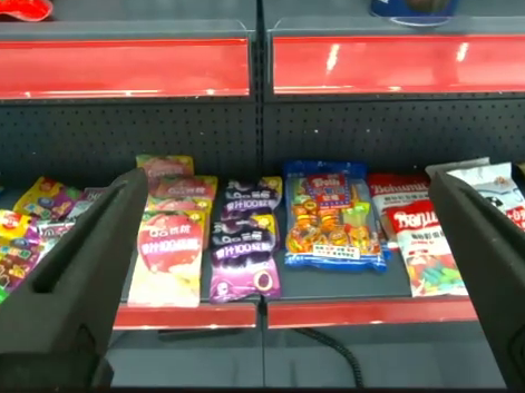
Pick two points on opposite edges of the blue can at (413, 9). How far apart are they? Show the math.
Physical size ≈ 5.8 cm
Endpoints: (371, 9), (455, 9)
Size in the image = 455 − 371 = 84 px
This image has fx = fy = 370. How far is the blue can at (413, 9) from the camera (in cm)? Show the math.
Depth = focal length × physical size / size in the image = 370 × 5.8 / 84 = 25.5 cm
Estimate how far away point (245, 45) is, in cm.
25.0
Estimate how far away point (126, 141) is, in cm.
68.7
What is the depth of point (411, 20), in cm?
25.7
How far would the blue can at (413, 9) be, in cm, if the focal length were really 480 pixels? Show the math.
Depth = focal length × physical size / size in the image = 480 × 5.8 / 84 = 33.1 cm
